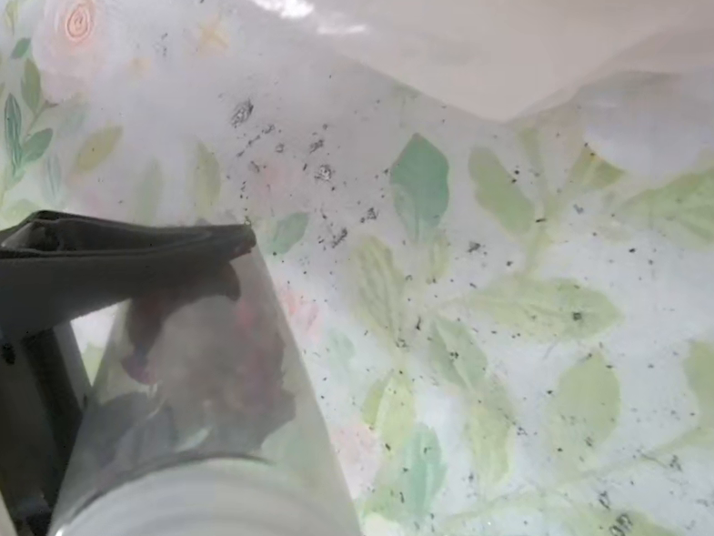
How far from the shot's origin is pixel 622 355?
0.299 meters

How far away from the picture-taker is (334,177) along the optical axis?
352 mm

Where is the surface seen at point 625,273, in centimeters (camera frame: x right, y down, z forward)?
(10.8, 0.2, 30.0)

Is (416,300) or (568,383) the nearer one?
(568,383)

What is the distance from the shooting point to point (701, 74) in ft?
0.961

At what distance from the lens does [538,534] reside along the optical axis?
0.309m

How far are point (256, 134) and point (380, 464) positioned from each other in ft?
0.626

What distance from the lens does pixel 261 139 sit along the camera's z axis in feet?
1.217

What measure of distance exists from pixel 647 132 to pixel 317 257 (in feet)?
0.525

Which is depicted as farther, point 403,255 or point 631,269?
point 403,255

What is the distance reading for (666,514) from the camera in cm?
29.2

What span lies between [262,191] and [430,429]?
0.156 metres

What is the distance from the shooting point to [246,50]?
0.378 meters

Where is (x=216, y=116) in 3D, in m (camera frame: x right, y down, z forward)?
(-0.093, -0.091, 0.385)

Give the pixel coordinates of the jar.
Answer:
(286, 444)

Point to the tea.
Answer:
[211, 350]

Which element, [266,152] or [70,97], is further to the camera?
[70,97]

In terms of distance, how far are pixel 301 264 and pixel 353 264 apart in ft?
0.104

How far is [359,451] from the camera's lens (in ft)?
1.123
